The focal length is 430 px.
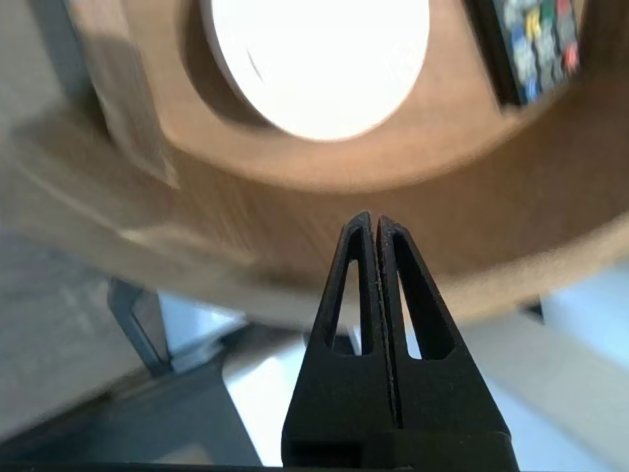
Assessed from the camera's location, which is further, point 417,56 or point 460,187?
point 460,187

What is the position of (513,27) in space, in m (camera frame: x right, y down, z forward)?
(0.101, -0.106, 0.210)

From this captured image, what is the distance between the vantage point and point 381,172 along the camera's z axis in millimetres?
234

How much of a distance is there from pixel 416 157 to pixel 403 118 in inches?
0.94

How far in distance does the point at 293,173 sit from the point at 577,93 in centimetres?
18.1

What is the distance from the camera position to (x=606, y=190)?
0.193 metres

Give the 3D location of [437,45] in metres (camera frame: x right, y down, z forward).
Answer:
(0.064, -0.100, 0.219)

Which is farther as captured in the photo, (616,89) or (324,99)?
(616,89)

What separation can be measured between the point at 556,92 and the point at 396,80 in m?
0.133

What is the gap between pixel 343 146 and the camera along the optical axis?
22.1 centimetres

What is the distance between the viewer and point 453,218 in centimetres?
20.4

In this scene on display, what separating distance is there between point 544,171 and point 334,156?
11.4 centimetres

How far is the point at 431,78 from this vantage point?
225 millimetres

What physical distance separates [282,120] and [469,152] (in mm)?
140

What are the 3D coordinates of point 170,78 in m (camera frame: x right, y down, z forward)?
(-0.059, -0.065, 0.179)

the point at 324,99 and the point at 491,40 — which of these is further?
the point at 491,40

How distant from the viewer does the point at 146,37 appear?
0.172m

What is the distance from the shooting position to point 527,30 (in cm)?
21.3

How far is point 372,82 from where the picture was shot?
168mm

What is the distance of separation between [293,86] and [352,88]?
0.94 inches

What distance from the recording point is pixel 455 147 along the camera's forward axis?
0.247 metres
